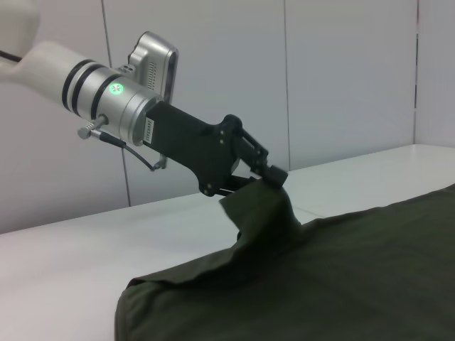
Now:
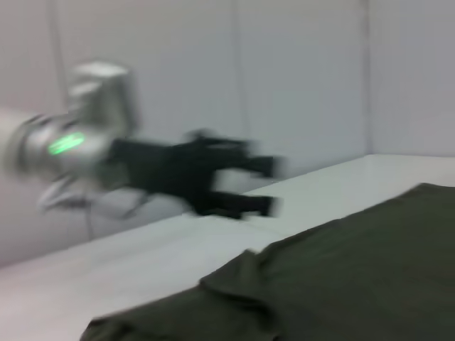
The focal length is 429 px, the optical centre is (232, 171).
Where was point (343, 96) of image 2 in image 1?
[393, 81]
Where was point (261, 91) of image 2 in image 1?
[308, 69]
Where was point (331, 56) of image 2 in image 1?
[385, 38]
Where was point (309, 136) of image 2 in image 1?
[353, 120]
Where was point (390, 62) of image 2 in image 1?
[447, 50]
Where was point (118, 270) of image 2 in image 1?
[155, 235]
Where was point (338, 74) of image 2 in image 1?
[390, 58]
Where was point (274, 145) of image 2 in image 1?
[316, 126]
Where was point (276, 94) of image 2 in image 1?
[324, 74]
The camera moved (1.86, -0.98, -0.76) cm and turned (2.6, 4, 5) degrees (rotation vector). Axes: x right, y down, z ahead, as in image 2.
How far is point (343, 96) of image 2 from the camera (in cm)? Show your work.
Same point in image 1: (393, 81)
Lens distortion: small
Without the rotation = (393, 81) rotated by (-2.6, -4, -5) degrees = (351, 91)
Parallax in x = 351 - 343 = 8 px, too small to triangulate
Estimated depth ≈ 116.7 cm
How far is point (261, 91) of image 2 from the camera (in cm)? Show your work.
Same point in image 1: (308, 69)
Lens distortion: small
Without the rotation = (308, 69) rotated by (-2.6, -4, -5) degrees = (269, 85)
Parallax in x = 269 - 261 = 8 px, too small to triangulate
Estimated depth ≈ 102.2 cm
